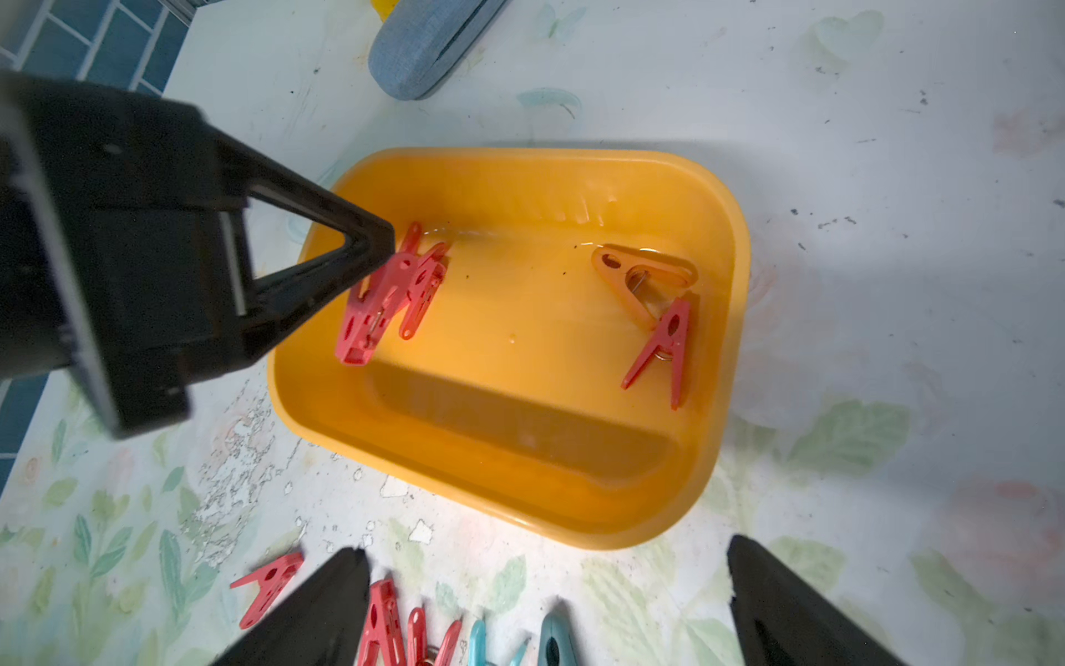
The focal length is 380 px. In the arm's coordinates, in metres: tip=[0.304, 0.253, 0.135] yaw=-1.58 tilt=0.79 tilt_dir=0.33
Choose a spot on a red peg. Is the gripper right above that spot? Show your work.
Red peg: at (383, 634)
Spot straight below the gripper: (587, 521)
Error right in the picture ≈ -0.135 m
Error up in the picture ≈ -0.072 m
Picture right, in the arm's axes = (cos(yaw), sin(yaw)) = (cos(-1.58), sin(-1.58)) = (-0.009, -1.000)
Picture up, in the arm's axes = (-sin(yaw), cos(yaw)) = (1.000, -0.009)
Move = error right × picture right + error up × picture up = -0.135 × (-0.009, -1.000) + (-0.072) × (1.000, -0.009) = (-0.071, 0.136) m
New position = tip + move = (0.304, 0.253) + (-0.071, 0.136) = (0.233, 0.389) m
Length of the move = √((-0.071)² + 0.136²) = 0.153 m
Lined up (within 0.02 m)? 0.153 ≥ 0.02, so no
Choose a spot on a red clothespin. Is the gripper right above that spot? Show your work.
Red clothespin: at (275, 574)
Spot straight below the gripper: (587, 521)
Error right in the picture ≈ -0.235 m
Error up in the picture ≈ -0.053 m
Picture right, in the arm's axes = (cos(yaw), sin(yaw)) = (cos(-1.58), sin(-1.58)) = (-0.009, -1.000)
Picture up, in the arm's axes = (-sin(yaw), cos(yaw)) = (1.000, -0.009)
Move = error right × picture right + error up × picture up = -0.235 × (-0.009, -1.000) + (-0.053) × (1.000, -0.009) = (-0.051, 0.235) m
New position = tip + move = (0.304, 0.253) + (-0.051, 0.235) = (0.253, 0.488) m
Length of the move = √((-0.051)² + 0.235²) = 0.240 m
Lined up (within 0.02 m)? 0.240 ≥ 0.02, so no
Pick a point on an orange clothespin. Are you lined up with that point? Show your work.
Orange clothespin: at (623, 267)
Spot straight below the gripper: (587, 521)
Error right in the picture ≈ 0.015 m
Error up in the picture ≈ 0.125 m
Picture right, in the arm's axes = (cos(yaw), sin(yaw)) = (cos(-1.58), sin(-1.58)) = (-0.009, -1.000)
Picture up, in the arm's axes = (-sin(yaw), cos(yaw)) = (1.000, -0.009)
Move = error right × picture right + error up × picture up = 0.015 × (-0.009, -1.000) + 0.125 × (1.000, -0.009) = (0.125, -0.016) m
New position = tip + move = (0.304, 0.253) + (0.125, -0.016) = (0.429, 0.237) m
Length of the move = √(0.125² + (-0.016)²) = 0.126 m
Lined up (within 0.02 m)? 0.126 ≥ 0.02, so no
